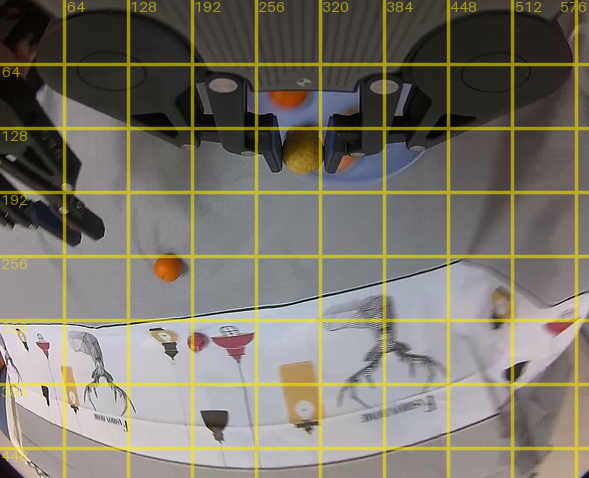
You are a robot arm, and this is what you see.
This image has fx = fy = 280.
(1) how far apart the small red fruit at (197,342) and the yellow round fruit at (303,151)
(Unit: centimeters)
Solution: roughly 41.6 centimeters
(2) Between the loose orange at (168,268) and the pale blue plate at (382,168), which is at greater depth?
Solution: the loose orange
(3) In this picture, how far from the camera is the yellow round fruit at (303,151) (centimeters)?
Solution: roughly 12.7 centimeters
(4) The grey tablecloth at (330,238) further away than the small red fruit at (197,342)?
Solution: no
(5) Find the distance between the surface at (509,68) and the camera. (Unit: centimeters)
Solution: roughly 4.1 centimeters
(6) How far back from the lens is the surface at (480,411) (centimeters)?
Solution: roughly 31.6 centimeters
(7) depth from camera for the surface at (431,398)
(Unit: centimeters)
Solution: roughly 36.3 centimeters
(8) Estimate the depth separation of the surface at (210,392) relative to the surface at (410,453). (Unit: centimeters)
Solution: roughly 9.8 centimeters
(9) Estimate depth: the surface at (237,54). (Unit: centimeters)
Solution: roughly 4.9 centimeters
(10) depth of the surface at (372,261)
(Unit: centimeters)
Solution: roughly 37.1 centimeters
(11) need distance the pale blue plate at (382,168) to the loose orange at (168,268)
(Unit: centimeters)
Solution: roughly 29.1 centimeters
